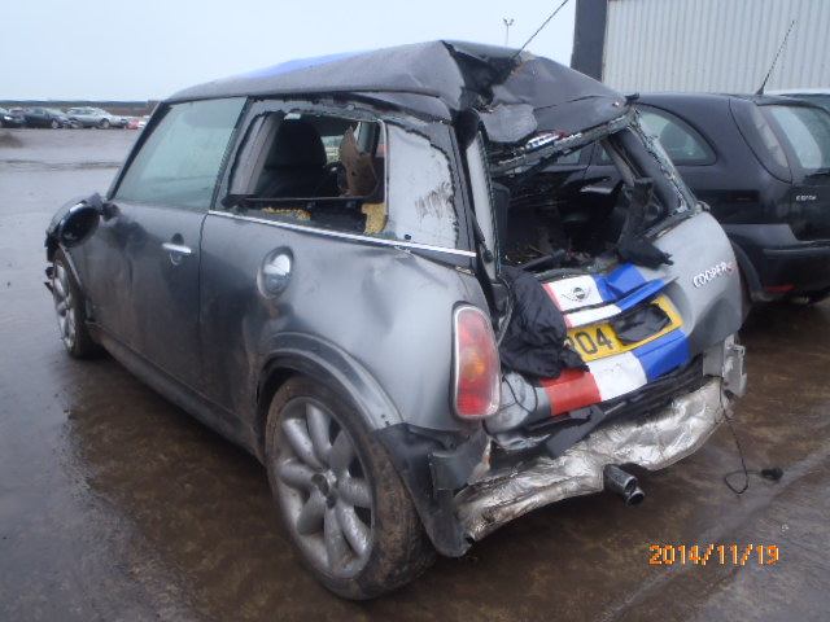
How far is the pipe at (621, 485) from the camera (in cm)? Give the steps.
Edge pixels: (604, 469), (643, 500)
Actual span ≈ 13.9 cm
Span in the image = √((643 − 604)² + (500 − 469)²) = 50 px
Focal length ≈ 670 px
Distance from the camera = focal length × actual span ÷ span in the image = 670 × 13.9 ÷ 50 = 186.3 cm
